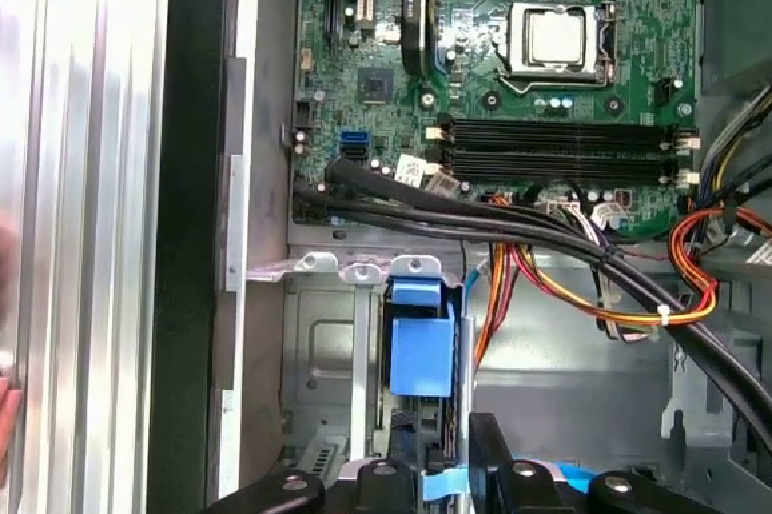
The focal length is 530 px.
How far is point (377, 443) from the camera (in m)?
0.185
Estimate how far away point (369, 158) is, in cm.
32.1
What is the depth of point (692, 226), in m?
0.305
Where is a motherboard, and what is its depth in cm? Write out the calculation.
Position in the image: (494, 44)
Endpoints: (297, 60), (695, 68)
Size in the image = sqrt((695 - 297)**2 + (68 - 60)**2) = 398 px
Actual size ~ 24.5 cm
Distance from the camera = focal length * actual size / size in the image = 530 * 24.5 / 398 = 32.6 cm
